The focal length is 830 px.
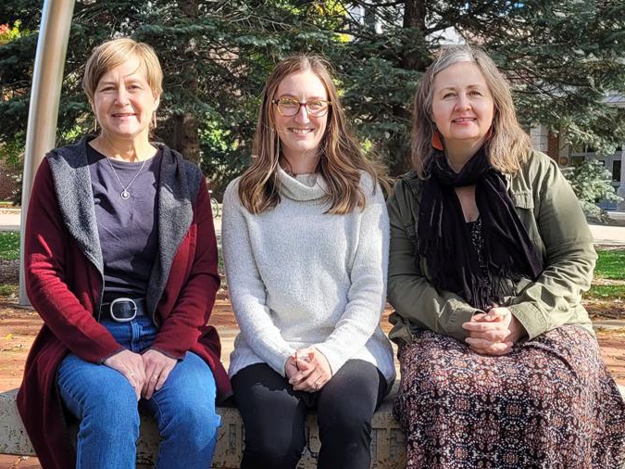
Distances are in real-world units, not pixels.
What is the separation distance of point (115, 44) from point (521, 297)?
70.2 inches

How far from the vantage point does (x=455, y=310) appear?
305cm

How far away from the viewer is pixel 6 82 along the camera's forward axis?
410 inches

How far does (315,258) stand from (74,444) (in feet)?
3.54

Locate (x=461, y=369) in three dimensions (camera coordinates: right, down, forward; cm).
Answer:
(50, 46, 280)

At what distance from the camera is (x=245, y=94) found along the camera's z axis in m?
11.4

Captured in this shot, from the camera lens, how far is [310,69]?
324cm

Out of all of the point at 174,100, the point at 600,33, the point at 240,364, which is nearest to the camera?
the point at 240,364

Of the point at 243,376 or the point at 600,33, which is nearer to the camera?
the point at 243,376

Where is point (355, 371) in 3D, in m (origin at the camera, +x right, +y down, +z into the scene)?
(0.15, 0.48, 2.90)

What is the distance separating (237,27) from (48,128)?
3.27 meters

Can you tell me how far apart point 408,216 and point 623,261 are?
42.8ft

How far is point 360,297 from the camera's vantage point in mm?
3089

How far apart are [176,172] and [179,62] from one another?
7809 millimetres

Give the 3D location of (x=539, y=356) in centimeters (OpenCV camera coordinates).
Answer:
(78, 42, 288)

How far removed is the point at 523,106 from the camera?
12.8m

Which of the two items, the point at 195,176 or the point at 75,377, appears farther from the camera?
the point at 195,176

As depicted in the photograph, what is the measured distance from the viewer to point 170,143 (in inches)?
458

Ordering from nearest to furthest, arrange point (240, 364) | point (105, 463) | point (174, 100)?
1. point (105, 463)
2. point (240, 364)
3. point (174, 100)

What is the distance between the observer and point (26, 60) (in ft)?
33.5

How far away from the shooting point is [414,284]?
10.5ft

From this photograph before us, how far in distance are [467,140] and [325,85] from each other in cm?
60

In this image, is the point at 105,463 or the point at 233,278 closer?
the point at 105,463
